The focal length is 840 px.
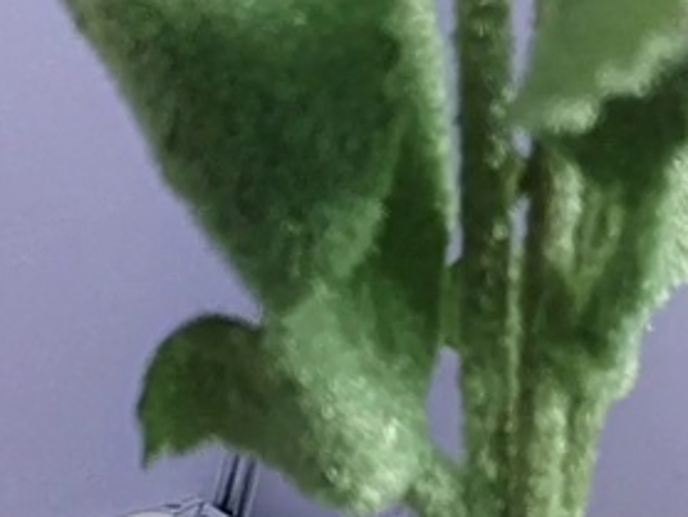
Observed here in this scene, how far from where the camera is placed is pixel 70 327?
0.73 m

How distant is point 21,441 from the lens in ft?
2.34

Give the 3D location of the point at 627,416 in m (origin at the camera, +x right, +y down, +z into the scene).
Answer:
(0.274, 0.157, 0.782)

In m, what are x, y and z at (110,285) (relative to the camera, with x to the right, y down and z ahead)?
(-0.216, 0.024, 0.759)

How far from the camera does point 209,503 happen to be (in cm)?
98.9

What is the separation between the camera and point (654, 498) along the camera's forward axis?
0.76 metres

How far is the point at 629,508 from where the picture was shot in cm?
77.5

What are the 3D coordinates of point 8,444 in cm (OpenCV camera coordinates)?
(-30.1, 16.0, 70.1)

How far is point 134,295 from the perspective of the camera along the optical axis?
0.79m

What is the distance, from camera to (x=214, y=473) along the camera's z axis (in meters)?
0.98

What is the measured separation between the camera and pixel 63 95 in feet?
2.14

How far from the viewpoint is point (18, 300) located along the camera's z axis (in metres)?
0.68
